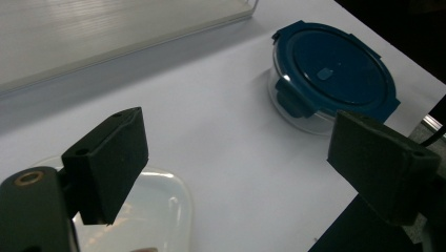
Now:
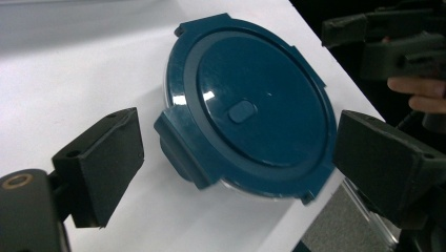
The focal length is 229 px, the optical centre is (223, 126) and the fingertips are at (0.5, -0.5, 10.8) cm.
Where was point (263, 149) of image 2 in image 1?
[343, 94]
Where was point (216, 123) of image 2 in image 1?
[311, 81]
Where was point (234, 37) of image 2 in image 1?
[310, 33]
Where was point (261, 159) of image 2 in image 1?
[344, 99]
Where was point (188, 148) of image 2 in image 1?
[299, 93]
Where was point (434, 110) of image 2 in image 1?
out of view
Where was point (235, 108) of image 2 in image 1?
[320, 72]
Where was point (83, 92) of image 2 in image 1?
[218, 82]
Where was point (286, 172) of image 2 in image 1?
[361, 107]
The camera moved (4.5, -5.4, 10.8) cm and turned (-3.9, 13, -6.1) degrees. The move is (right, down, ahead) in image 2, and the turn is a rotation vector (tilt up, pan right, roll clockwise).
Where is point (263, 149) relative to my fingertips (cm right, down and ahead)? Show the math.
Match in image 1: (343, 94)
Lens distortion: small
Corrected for the turn = (343, 94) rotated by (3.9, -13, 6.1) degrees = (287, 91)
Shift in y = 91 - 149 = -58 px
Pixels from centre = 91 - 126 = -35 px
Depth = (focal length · move down - pixels from centre · move ahead) / shift = (229 · (-5.4) - (-35) · 10.8) / (-58) = (-1236.6 - (-378)) / (-58) = -858.6 / (-58) = 14.8 cm
Right of the camera = (x - centre x) · depth / focal length = (263 - 223) · 14.8 / 229 = 2.6 cm
Down from the camera = (y - centre y) · depth / focal length = (149 - 126) · 14.8 / 229 = 1.5 cm
From the fingertips = (right, down, depth) - fingertips = (2.6, 1.5, 14.8) - (0.5, -0.5, 10.8) = (2.1, 2.0, 4.0) cm
Between the fingers? no
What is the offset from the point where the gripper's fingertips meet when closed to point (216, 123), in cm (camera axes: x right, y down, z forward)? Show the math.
Match in image 1: (311, 81)
Lens distortion: small
Corrected for the turn = (311, 81) rotated by (3.9, -13, 6.1) degrees = (261, 74)
Shift in y = 74 - 123 = -49 px
Pixels from centre = 74 - 126 = -52 px
Depth = (focal length · move down - pixels from centre · move ahead) / shift = (229 · (-5.4) - (-52) · 10.8) / (-49) = (-1236.6 - (-561.6)) / (-49) = -675 / (-49) = 13.8 cm
Right of the camera = (x - centre x) · depth / focal length = (216 - 223) · 13.8 / 229 = -0.4 cm
Down from the camera = (y - centre y) · depth / focal length = (123 - 126) · 13.8 / 229 = -0.2 cm
From the fingertips = (right, down, depth) - fingertips = (-0.4, -0.2, 13.8) - (0.5, -0.5, 10.8) = (-0.9, 0.3, 3.0) cm
Between the fingers? no
